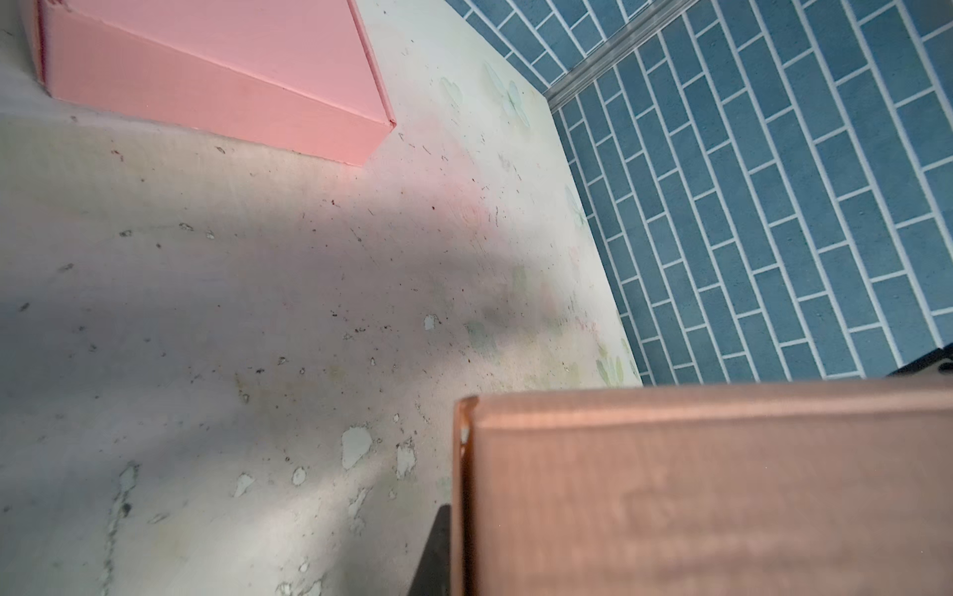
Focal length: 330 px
What is the full left/right, up/down, forward/back move of the jaws toward the peach paper box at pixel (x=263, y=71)?
Answer:
Left: 3.6 inches, up: 4.6 inches, forward: 5.2 inches.
